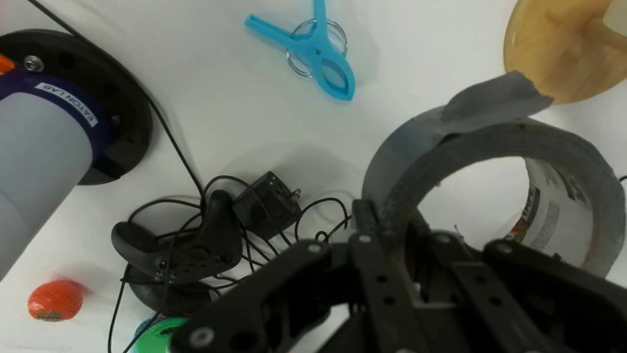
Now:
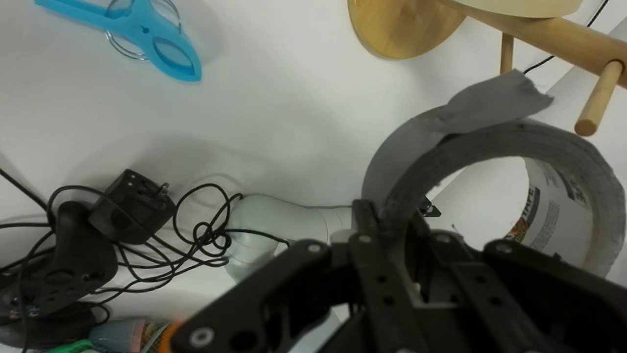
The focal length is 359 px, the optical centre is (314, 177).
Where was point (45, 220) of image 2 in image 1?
[198, 203]
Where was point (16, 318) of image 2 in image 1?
[158, 281]
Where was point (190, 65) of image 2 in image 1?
[345, 87]
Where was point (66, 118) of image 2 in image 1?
[237, 119]
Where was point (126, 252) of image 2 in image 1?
[251, 248]
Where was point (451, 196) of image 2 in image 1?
hidden
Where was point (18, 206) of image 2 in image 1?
[183, 186]
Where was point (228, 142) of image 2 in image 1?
[359, 162]
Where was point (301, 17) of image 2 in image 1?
[455, 53]
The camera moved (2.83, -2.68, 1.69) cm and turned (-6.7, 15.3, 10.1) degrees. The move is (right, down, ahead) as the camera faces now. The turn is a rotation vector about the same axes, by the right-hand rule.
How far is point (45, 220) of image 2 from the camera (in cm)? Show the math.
Match in image 1: (198, 203)
Lens distortion: small
With the camera's turn undone = (198, 203) rotated by (6.7, -15.3, -10.1) degrees = (84, 193)
Shift in x = 84 - 45 = 39 px
Pixels from centre = 84 - 314 = -230 px
Depth = (focal length · move right - pixels from centre · move ahead) / shift = (359 · 2.83 - (-230) · 1.69) / 39 = (1015.97 - (-388.7)) / 39 = 1404.67 / 39 = 36.0 cm
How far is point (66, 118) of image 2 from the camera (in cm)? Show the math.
Match in image 1: (237, 119)
Lens distortion: small
With the camera's turn undone = (237, 119) rotated by (6.7, -15.3, -10.1) degrees = (110, 92)
Shift in x = 110 - 66 = 44 px
Pixels from centre = 110 - 314 = -204 px
Depth = (focal length · move right - pixels from centre · move ahead) / shift = (359 · 2.83 - (-204) · 1.69) / 44 = (1015.97 - (-344.76)) / 44 = 1360.73 / 44 = 30.9 cm
